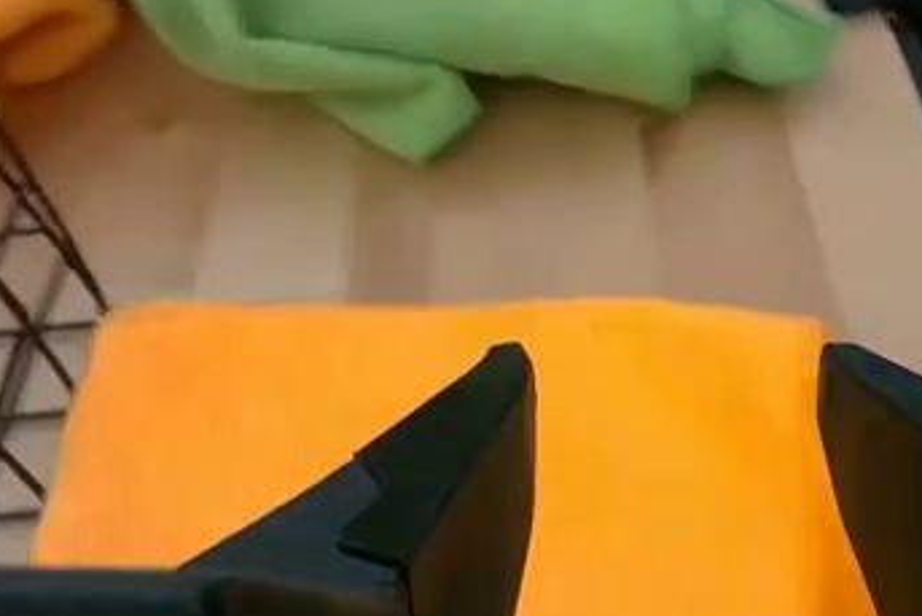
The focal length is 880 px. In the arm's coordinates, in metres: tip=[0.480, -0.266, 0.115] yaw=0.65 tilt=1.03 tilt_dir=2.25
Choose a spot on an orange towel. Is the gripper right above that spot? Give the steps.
Orange towel: at (697, 603)
Going straight down, the gripper lands at: (663, 605)
Offset right in the picture ≈ 0.008 m
Offset up in the picture ≈ 0.000 m
Picture right, in the arm's axes = (cos(yaw), sin(yaw)) = (cos(0.65), sin(0.65)) = (0.796, 0.605)
Picture up, in the arm's axes = (-sin(yaw), cos(yaw)) = (-0.605, 0.796)
Move = offset right × picture right + offset up × picture up = 0.008 × (0.796, 0.605) + 0.000 × (-0.605, 0.796) = (0.006, 0.005) m
Goal = tip + move = (0.480, -0.266) + (0.006, 0.005) = (0.486, -0.261) m
Distance to move = √(0.006² + 0.005²) = 0.008 m
Lined up (within 0.02 m)? 0.008 < 0.02, so yes
